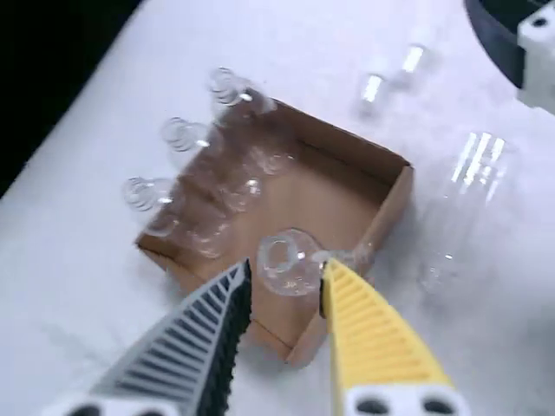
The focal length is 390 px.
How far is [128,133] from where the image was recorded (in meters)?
0.422

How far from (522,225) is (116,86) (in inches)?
16.71

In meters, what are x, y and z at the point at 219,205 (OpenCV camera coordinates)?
(-0.053, -0.002, 0.359)

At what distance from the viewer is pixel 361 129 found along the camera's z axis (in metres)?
0.344

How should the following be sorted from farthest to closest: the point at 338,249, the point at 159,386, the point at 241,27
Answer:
1. the point at 241,27
2. the point at 338,249
3. the point at 159,386

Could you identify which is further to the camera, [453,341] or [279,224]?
[279,224]

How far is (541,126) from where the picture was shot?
303 millimetres

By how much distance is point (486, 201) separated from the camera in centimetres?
29.6

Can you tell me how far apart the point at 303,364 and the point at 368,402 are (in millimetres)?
220

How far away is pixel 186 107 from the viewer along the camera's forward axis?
0.410 m

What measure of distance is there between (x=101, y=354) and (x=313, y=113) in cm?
28.6

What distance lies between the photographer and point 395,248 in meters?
0.303

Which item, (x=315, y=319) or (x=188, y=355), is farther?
(x=315, y=319)

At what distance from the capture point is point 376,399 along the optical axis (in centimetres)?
7.5

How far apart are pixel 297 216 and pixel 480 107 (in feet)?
0.571

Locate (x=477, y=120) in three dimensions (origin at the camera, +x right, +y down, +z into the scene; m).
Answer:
(0.162, -0.071, 0.318)

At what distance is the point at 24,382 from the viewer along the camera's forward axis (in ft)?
1.165

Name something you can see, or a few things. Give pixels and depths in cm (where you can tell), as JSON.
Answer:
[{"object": "loose bottle", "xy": [459, 203], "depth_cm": 30.1}, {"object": "open-mouthed bottle", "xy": [280, 256]}, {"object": "cardboard box", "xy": [391, 203], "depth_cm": 26.5}]
